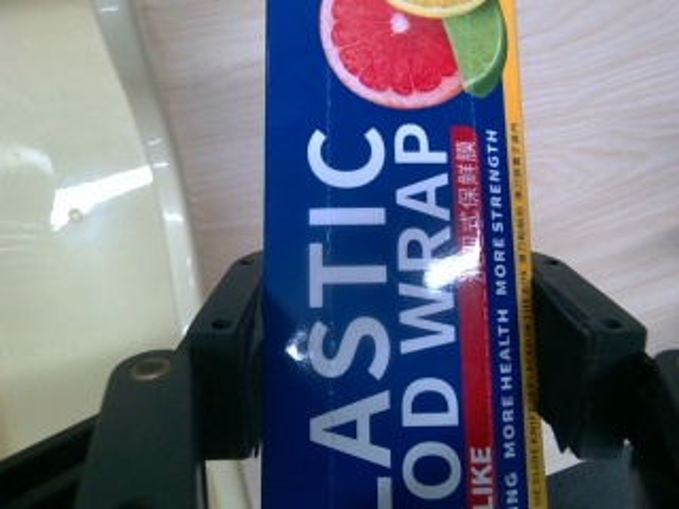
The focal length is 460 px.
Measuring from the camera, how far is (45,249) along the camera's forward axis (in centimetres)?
29.8

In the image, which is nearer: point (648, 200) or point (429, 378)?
point (429, 378)

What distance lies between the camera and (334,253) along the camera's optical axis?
8.6 centimetres

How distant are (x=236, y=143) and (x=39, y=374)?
0.198 m

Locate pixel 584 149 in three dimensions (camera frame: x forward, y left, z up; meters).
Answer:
(0.373, -0.202, 0.087)

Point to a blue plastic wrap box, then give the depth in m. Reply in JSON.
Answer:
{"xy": [387, 264], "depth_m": 0.086}

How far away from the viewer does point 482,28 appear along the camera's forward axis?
3.67 inches

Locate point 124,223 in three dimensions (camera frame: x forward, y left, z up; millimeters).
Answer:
(306, 142, 20)

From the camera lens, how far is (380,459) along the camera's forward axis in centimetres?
8.1

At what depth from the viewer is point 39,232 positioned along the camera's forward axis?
0.297m

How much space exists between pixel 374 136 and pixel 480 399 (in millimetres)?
53

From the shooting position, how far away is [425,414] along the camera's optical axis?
82mm

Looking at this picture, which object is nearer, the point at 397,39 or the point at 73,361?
the point at 397,39

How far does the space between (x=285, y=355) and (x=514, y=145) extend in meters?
0.060

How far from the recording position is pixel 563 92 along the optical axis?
36.6cm

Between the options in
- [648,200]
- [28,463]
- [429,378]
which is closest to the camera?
[28,463]

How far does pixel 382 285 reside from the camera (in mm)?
85
